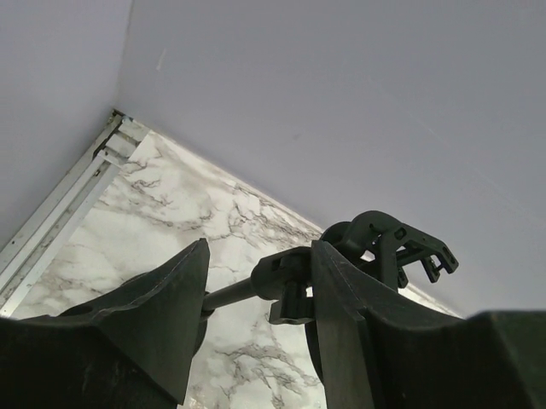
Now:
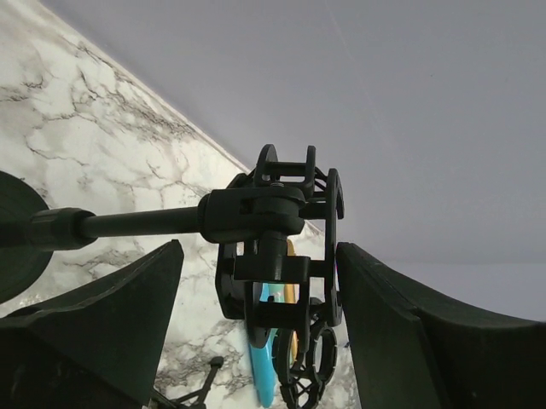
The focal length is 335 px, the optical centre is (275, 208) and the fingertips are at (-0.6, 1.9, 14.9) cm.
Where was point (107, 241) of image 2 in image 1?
[249, 334]
